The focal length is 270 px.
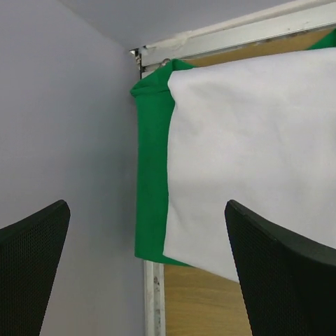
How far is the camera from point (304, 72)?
0.211 m

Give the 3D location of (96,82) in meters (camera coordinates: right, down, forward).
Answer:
(-0.081, -0.096, 0.308)

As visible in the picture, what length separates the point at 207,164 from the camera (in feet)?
0.829

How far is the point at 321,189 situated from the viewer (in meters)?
0.216

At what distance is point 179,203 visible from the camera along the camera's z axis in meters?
0.270

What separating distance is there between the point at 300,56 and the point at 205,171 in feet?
0.384

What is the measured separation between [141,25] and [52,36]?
10.0 cm

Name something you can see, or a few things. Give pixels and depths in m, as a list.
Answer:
- metal rail (154,301): 0.328 m
- white shirt (267,154): 0.232 m

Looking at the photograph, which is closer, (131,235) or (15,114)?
(15,114)

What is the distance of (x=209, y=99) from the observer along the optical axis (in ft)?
0.787

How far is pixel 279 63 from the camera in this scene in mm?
215

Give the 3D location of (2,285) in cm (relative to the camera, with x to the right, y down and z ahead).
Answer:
(-5.2, 3.7, 8.3)

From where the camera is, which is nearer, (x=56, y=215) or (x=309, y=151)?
(x=56, y=215)

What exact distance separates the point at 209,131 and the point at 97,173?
132 mm

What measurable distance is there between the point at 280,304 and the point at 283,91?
0.582 ft

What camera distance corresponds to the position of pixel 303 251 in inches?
3.10

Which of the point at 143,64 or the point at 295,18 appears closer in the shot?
the point at 295,18

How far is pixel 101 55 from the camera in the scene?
31.7 cm
